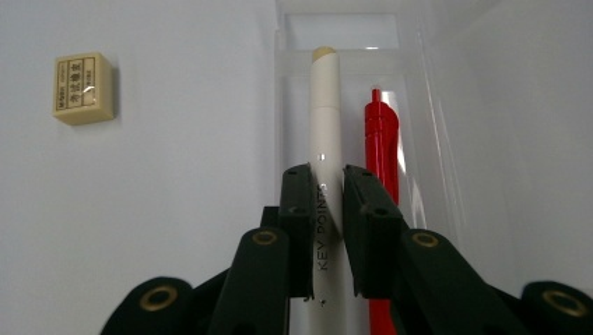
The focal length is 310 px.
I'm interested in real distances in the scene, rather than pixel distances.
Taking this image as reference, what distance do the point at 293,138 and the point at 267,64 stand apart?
0.046 meters

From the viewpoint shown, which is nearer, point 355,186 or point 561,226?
point 355,186

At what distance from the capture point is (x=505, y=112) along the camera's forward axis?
0.519 ft

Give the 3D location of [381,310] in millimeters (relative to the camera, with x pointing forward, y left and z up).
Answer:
(101, -28, -48)

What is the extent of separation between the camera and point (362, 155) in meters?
0.151

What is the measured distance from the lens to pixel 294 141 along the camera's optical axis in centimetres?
15.3

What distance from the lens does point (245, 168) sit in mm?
149

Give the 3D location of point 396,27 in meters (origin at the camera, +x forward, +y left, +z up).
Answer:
(0.173, -0.057, 0.080)

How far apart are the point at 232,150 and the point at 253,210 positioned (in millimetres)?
32

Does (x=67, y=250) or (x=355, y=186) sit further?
(x=67, y=250)

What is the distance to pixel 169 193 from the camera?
5.71 inches

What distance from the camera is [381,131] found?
0.143 m

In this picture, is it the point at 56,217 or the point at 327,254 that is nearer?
the point at 327,254

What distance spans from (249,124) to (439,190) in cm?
9.9

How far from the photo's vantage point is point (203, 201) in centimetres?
14.4

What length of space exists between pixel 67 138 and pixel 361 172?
0.489ft

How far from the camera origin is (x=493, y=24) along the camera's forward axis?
0.572ft

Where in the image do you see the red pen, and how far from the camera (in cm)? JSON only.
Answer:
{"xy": [381, 140], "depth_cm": 14.2}
